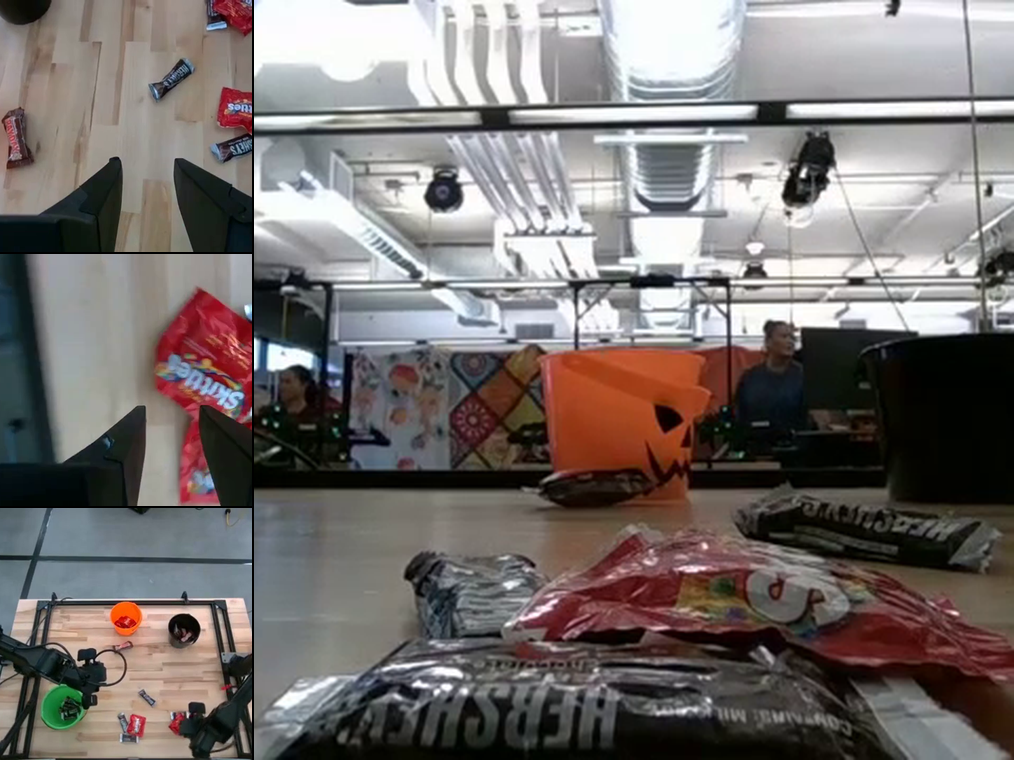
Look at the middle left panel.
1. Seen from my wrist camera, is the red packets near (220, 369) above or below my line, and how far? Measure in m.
0.009 m up.
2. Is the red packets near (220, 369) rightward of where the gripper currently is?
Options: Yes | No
Yes
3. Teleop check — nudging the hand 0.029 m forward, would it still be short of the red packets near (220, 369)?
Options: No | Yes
Yes
